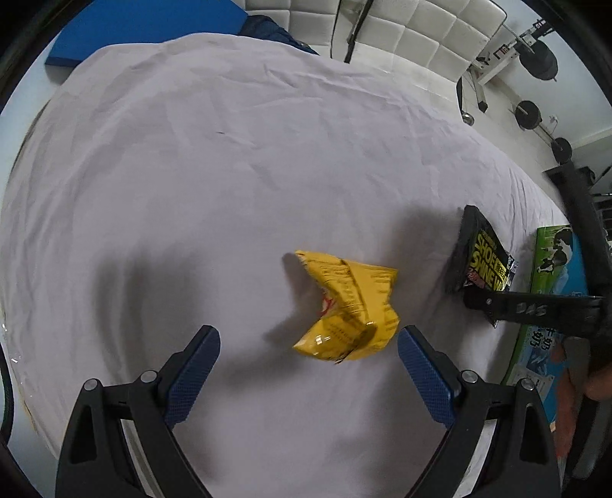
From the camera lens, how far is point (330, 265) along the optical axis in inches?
6.17

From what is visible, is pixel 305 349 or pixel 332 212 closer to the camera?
pixel 305 349

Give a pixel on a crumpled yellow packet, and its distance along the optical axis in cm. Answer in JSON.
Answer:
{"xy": [349, 305], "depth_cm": 13.9}

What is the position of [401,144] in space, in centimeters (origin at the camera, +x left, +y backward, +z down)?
(-8.7, -18.6, -10.6)

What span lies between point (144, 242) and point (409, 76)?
0.83 m

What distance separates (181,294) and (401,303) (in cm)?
17.9

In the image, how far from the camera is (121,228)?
155 mm

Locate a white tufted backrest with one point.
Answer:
(420, 35)

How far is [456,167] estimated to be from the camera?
19.1 centimetres

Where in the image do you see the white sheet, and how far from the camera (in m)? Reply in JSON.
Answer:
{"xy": [229, 154], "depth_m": 0.170}

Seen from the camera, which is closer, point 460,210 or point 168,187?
point 168,187

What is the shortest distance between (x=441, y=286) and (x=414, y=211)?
0.237 ft

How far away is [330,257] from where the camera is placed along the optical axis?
0.530 feet

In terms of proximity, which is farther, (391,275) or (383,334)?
(391,275)

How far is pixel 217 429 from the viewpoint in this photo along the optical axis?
166 millimetres

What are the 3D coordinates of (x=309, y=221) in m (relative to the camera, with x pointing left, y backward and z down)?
(-0.002, -0.178, -0.029)

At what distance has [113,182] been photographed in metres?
0.15

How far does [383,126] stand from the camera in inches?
7.25

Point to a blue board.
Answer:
(145,27)

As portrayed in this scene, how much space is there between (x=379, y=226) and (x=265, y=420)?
19.6cm

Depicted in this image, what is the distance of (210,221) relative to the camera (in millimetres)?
169
